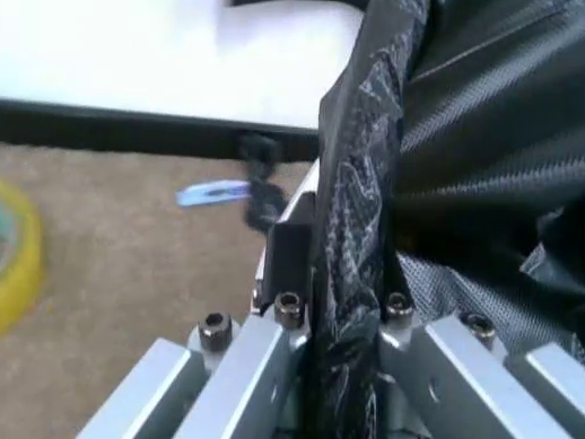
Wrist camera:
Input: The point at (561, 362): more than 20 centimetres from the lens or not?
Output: no
